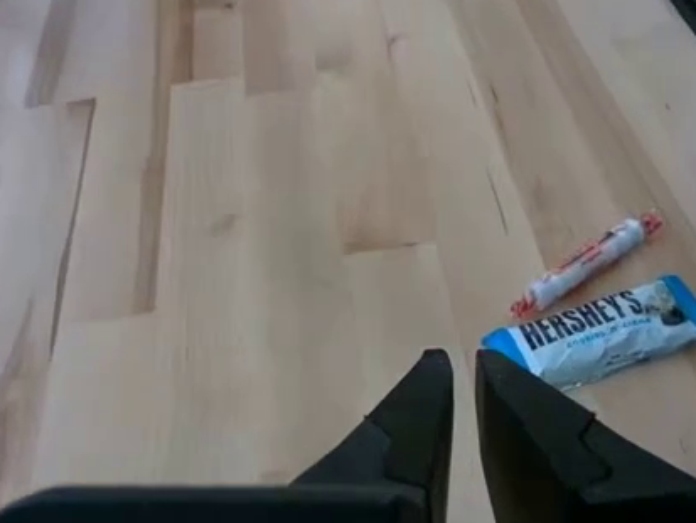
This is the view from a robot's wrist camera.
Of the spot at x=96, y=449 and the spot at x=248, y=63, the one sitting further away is the spot at x=248, y=63.
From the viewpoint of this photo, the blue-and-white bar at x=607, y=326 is 0.204 m away.
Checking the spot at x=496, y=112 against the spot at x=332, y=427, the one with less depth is the spot at x=332, y=427.
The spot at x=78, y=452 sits 0.225 m from the camera.
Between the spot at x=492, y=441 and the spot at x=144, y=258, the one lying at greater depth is the spot at x=144, y=258.
